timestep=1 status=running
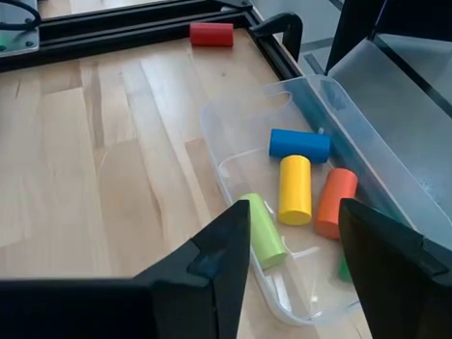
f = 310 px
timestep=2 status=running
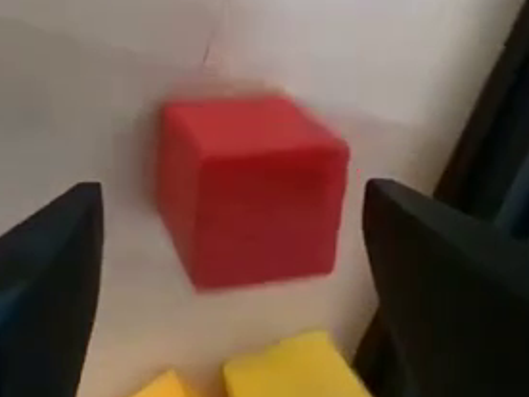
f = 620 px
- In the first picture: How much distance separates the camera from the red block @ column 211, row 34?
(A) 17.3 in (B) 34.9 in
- (A)
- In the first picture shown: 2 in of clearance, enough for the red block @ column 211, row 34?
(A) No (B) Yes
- (B)
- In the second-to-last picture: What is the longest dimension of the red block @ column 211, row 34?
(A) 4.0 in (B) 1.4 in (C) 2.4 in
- (C)
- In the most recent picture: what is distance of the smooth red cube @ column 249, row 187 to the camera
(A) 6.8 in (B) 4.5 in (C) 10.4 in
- (B)
